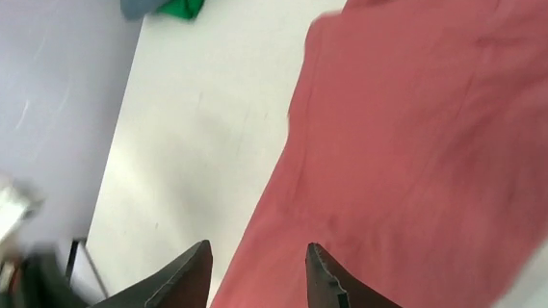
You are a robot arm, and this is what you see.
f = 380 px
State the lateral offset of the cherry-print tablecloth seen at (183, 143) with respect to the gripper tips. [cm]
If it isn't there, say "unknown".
unknown
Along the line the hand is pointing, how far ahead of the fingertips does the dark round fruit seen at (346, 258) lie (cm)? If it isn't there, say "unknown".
unknown
